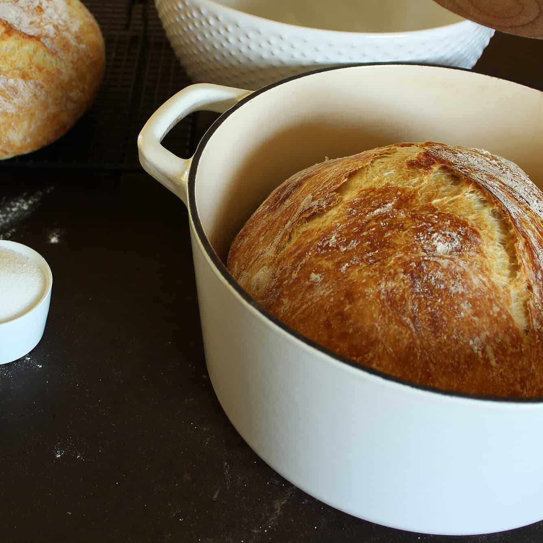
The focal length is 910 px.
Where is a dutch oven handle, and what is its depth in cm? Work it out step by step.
Pixel: (169, 119)
Edges: (150, 174), (211, 84)
Size in the image = sqrt((211 - 150)^2 + (174 - 84)^2) = 109 px
Actual size: about 6.2 cm
Distance from the camera = focal length * actual size / size in the image = 910 * 6.2 / 109 = 51.8 cm
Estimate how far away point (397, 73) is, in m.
0.572
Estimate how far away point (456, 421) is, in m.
0.394
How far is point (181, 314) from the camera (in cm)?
60.6
